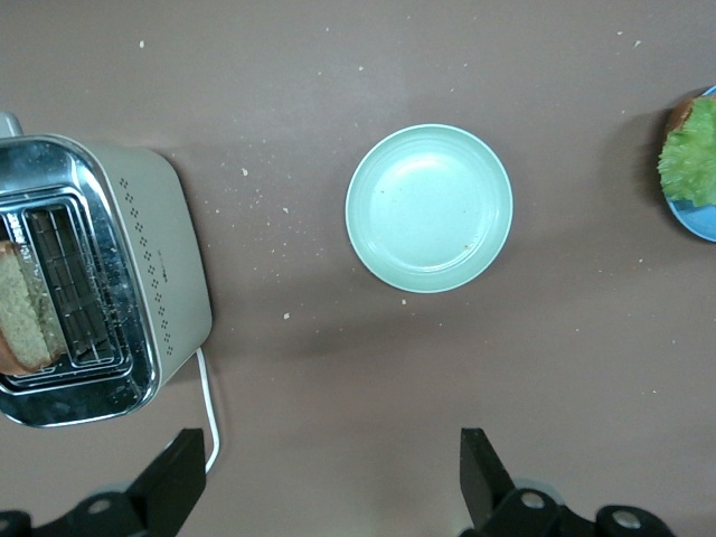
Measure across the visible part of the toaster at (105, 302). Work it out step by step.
Physical size ≈ 24.3 cm
Edges: (105, 144), (105, 417)
Size in the image = 417 - 144 = 273 px
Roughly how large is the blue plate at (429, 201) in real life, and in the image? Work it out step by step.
Physical size ≈ 20.0 cm
Edges: (429, 124), (429, 292)
Size in the image = 292 - 124 = 168 px
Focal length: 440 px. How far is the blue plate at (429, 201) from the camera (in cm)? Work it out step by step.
Distance from the camera = focal length · physical size / size in the image = 440 · 20.0 / 168 = 52.4 cm
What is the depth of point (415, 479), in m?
0.61
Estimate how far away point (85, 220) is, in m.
0.35
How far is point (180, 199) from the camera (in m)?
0.49
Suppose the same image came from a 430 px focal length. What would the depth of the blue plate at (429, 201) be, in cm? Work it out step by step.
Distance from the camera = focal length · physical size / size in the image = 430 · 20.0 / 168 = 51.2 cm
